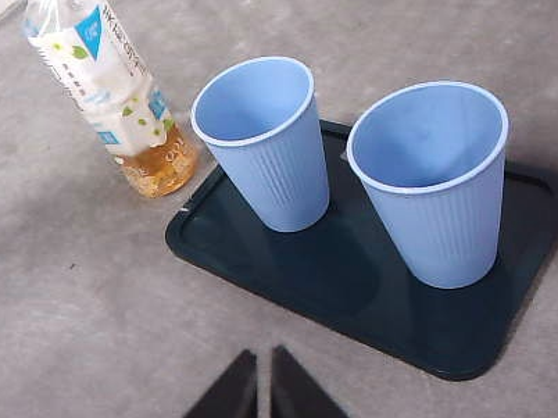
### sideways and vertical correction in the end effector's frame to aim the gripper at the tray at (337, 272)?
In the end effector's frame, pointing the fingers straight at the tray at (337, 272) calls for a shift of 52 mm to the right and 117 mm down.

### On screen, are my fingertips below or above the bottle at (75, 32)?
The fingertips appear below the bottle at (75, 32) in the picture.

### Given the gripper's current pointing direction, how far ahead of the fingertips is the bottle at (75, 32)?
For the fingertips to be even with the bottle at (75, 32), the arm must advance 333 mm.

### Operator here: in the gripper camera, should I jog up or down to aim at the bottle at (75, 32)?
In this camera frame, the fingers aim at the bottle at (75, 32) once they move up.

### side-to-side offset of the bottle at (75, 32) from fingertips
The left/right gap between the gripper fingers and the bottle at (75, 32) measures 124 mm to the left.

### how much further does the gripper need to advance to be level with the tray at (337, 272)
Measured along the approach axis, the fingertips are short of the tray at (337, 272) by 281 mm.

